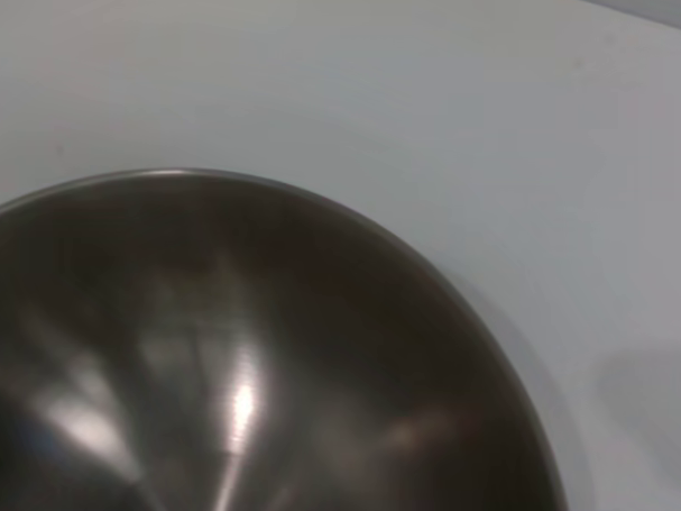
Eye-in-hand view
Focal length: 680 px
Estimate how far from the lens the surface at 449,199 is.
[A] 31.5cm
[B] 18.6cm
[A] 31.5cm
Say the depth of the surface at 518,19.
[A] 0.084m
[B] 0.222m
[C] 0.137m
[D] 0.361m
[D] 0.361m
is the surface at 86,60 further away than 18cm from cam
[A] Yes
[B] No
[A] Yes
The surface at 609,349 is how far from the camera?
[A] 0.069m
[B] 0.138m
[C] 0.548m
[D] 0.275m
[D] 0.275m
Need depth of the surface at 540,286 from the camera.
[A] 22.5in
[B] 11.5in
[B] 11.5in
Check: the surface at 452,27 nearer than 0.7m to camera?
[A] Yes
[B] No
[A] Yes
